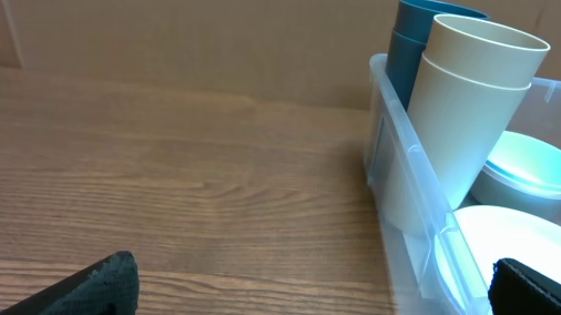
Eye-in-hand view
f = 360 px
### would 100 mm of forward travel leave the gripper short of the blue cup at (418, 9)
Yes.

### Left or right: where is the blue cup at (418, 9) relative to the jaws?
That's right.

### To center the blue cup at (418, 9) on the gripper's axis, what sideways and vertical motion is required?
You'd move 95 mm right and 36 mm up.

